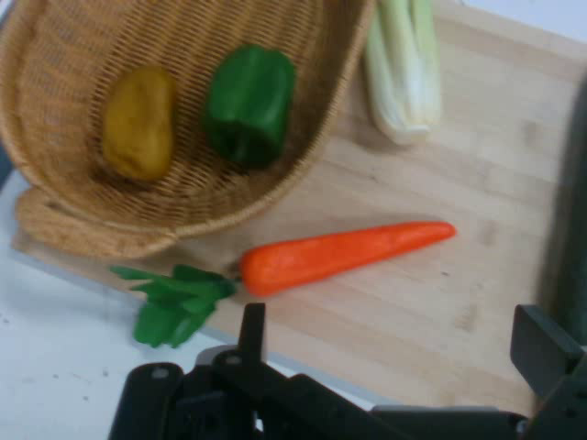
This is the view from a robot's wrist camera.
The longest visible dimension of the green pepper is 0.098 meters.
Physically, the yellow-brown potato is about 0.088 meters in length.
Along the camera's viewing axis, the yellow-brown potato is 0.426 meters out.
For the basket versus the celery stalk, the deeper object is the celery stalk.
The span of the green pepper from edge to edge is 0.064 meters.
The breadth of the yellow-brown potato is about 0.053 meters.
